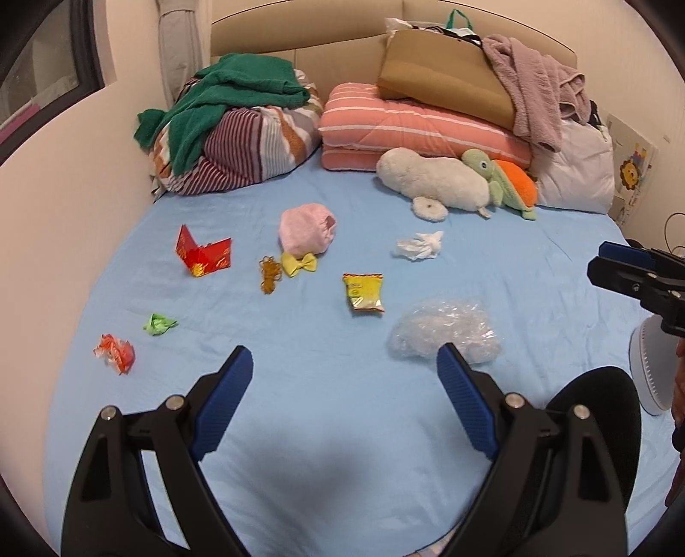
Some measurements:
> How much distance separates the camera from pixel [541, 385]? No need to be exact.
305 millimeters
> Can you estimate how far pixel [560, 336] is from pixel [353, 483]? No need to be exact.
429 millimeters
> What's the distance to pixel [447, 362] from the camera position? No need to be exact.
102 millimeters
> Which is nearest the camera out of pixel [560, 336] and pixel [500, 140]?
pixel [560, 336]
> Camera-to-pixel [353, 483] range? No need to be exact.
254 millimeters
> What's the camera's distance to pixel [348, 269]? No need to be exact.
472 millimeters
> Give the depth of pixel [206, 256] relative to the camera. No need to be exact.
514 millimeters
